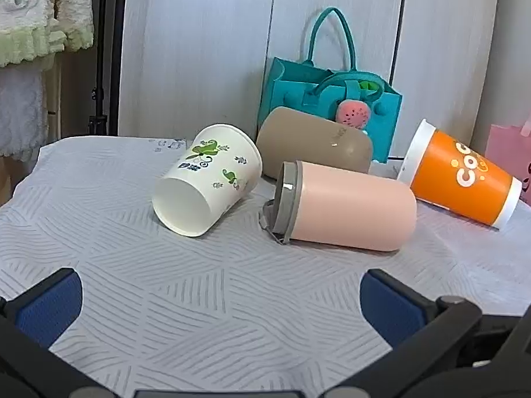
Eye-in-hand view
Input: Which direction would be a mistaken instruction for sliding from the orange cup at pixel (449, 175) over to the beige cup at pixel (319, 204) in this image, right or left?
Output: right
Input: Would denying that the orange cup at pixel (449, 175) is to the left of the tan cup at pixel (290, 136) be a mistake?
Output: no
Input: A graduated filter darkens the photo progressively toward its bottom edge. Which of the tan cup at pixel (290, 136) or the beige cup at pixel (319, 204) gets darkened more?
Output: the beige cup
